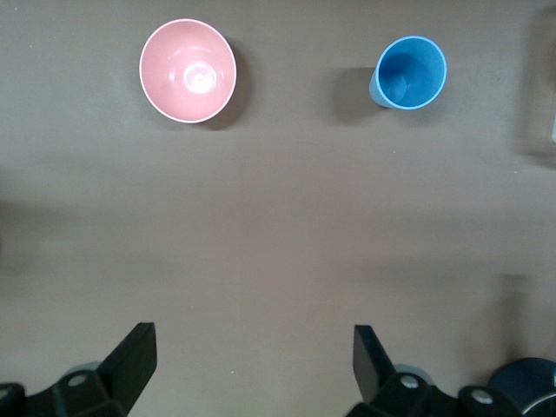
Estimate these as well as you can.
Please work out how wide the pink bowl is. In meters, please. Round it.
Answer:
0.13
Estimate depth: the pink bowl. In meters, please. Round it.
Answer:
0.50
